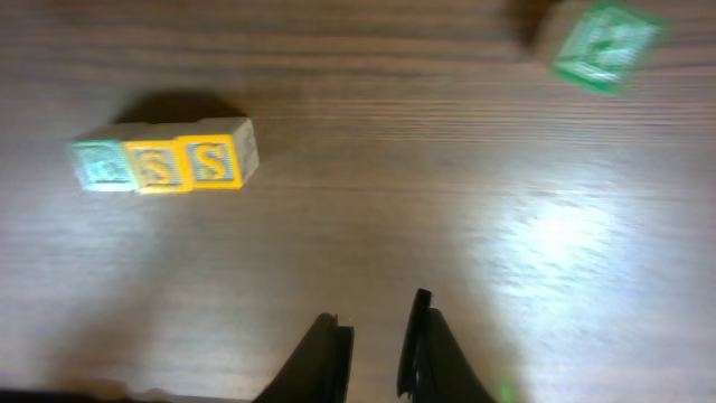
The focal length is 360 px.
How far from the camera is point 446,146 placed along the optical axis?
0.21 metres

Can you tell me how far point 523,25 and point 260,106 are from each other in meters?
0.14

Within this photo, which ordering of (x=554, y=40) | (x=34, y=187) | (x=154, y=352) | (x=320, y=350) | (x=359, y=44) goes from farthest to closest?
(x=154, y=352) > (x=34, y=187) > (x=359, y=44) > (x=554, y=40) > (x=320, y=350)

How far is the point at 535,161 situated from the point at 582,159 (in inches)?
1.00

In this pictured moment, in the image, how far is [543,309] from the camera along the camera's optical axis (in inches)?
10.16

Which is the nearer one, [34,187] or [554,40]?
[554,40]

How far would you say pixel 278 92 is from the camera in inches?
7.82

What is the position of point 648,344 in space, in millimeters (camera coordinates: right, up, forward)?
(217, -106, 266)

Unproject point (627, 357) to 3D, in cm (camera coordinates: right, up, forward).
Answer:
(20.8, -12.0, 27.5)

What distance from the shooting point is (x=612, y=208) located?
0.707 ft

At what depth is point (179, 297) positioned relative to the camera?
283 millimetres

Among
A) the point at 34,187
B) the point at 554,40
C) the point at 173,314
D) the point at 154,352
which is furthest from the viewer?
the point at 154,352

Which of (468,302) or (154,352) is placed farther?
(154,352)

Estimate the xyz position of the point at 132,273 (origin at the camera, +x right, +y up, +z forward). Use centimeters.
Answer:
(-17.0, -5.6, 27.5)

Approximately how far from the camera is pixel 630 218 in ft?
0.71

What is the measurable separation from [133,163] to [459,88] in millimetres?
177

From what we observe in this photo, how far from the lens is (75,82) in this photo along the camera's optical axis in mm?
206

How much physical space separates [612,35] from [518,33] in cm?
4.1

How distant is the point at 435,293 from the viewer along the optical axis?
0.850 feet

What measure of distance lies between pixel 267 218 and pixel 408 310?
123 millimetres

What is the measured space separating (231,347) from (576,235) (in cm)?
27.8

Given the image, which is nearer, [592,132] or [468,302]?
[592,132]

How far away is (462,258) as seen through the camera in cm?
24.2
